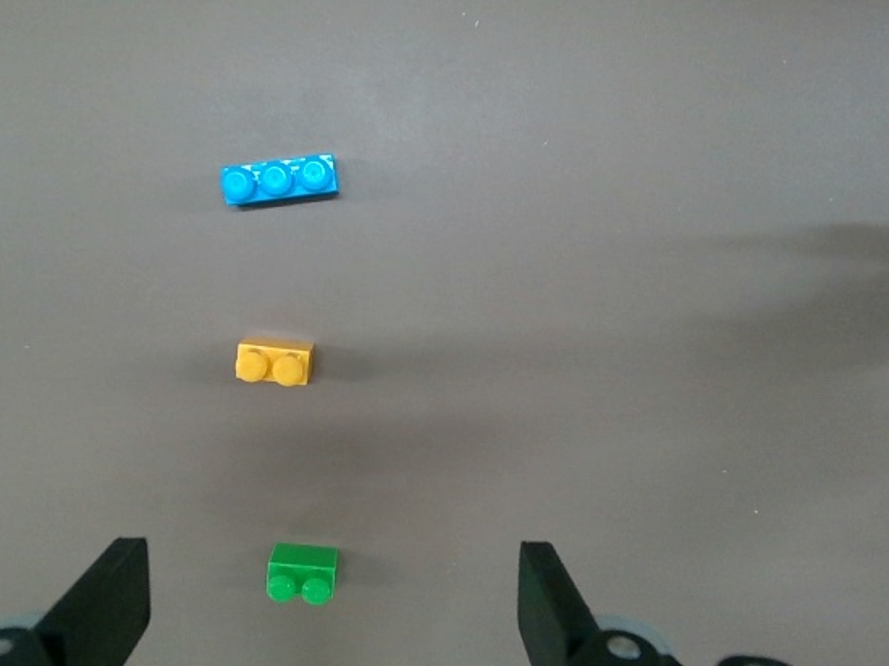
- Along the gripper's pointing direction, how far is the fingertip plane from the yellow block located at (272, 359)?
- 382 millimetres
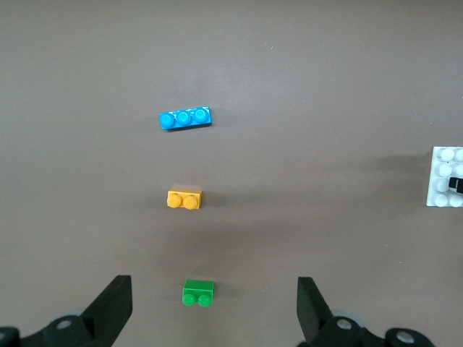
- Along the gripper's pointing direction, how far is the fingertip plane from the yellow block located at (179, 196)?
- 377 millimetres
